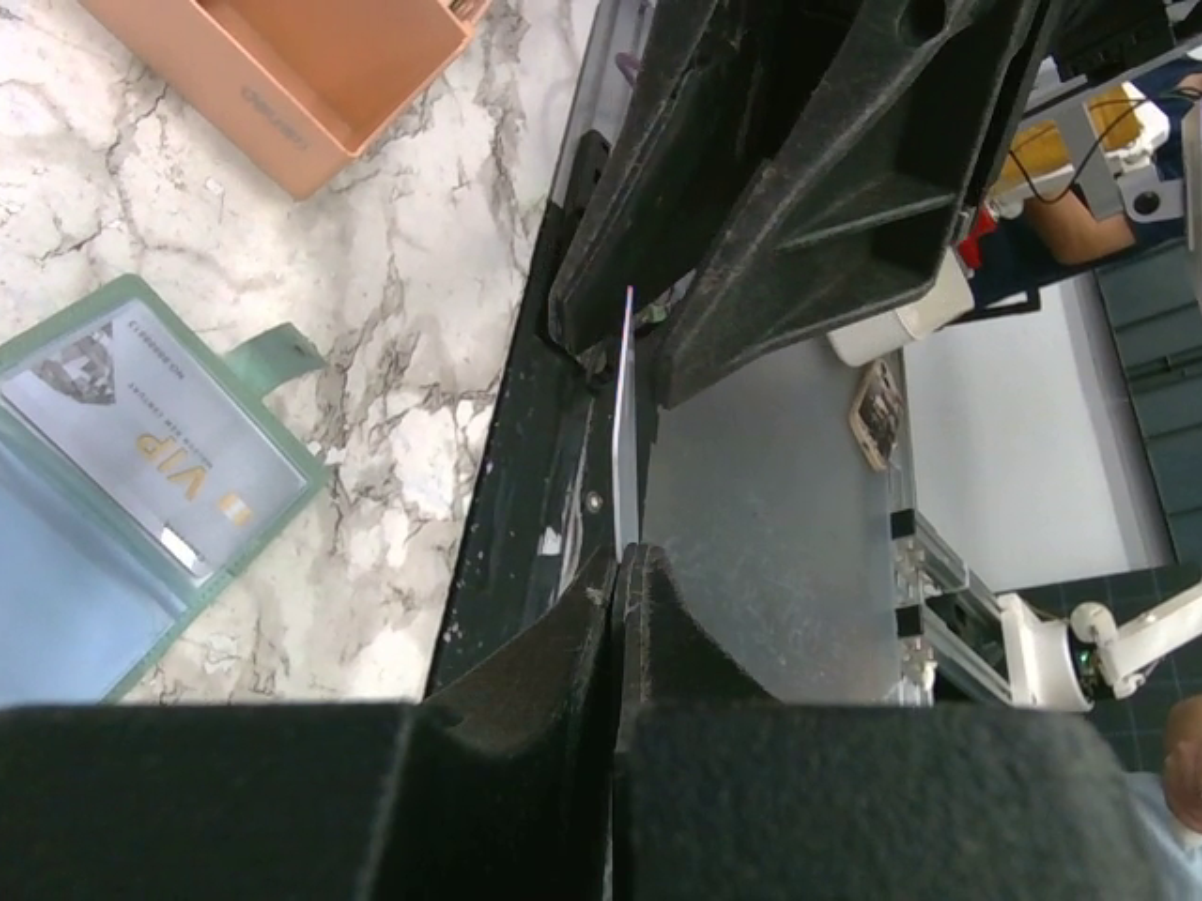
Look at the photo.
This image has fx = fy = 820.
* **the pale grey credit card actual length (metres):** 0.088
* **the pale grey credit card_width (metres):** 0.055
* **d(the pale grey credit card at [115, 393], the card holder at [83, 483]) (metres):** 0.034
